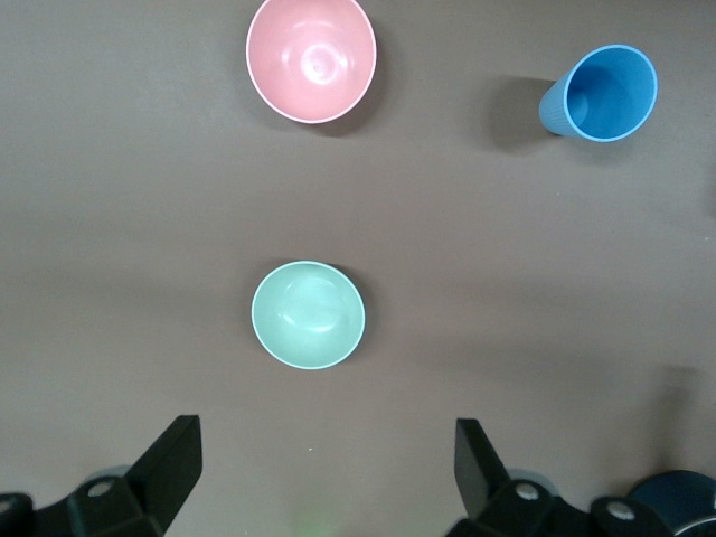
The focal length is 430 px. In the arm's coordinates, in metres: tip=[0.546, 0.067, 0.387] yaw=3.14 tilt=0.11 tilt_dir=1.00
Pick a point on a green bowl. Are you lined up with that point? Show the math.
Green bowl: pixel (307, 308)
Spot straight below the gripper: (367, 252)
Error right in the picture ~ -0.080 m
Error up in the picture ~ -0.073 m
Picture right, in the arm's axes = (cos(yaw), sin(yaw)) = (cos(3.14), sin(3.14)) = (-1.000, 0.002)
Picture up, in the arm's axes = (-sin(yaw), cos(yaw)) = (-0.002, -1.000)
Move = error right * picture right + error up * picture up = -0.080 * (-1.000, 0.002) + (-0.073) * (-0.002, -1.000) = (0.080, 0.073) m
Goal = tip + move = (0.546, 0.067) + (0.080, 0.073) = (0.626, 0.140) m
Length of the move = sqrt(0.080**2 + 0.073**2) = 0.108 m
Lined up (within 0.02 m)? 0.108 >= 0.02, so no
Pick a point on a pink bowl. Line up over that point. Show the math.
Pink bowl: pixel (311, 55)
Spot straight below the gripper: (367, 252)
Error right in the picture ~ -0.060 m
Error up in the picture ~ 0.231 m
Picture right, in the arm's axes = (cos(yaw), sin(yaw)) = (cos(3.14), sin(3.14)) = (-1.000, 0.002)
Picture up, in the arm's axes = (-sin(yaw), cos(yaw)) = (-0.002, -1.000)
Move = error right * picture right + error up * picture up = -0.060 * (-1.000, 0.002) + 0.231 * (-0.002, -1.000) = (0.060, -0.231) m
Goal = tip + move = (0.546, 0.067) + (0.060, -0.231) = (0.606, -0.164) m
Length of the move = sqrt(0.060**2 + (-0.231)**2) = 0.239 m
Lined up to begin with (within 0.02 m)? 0.239 >= 0.02, so no
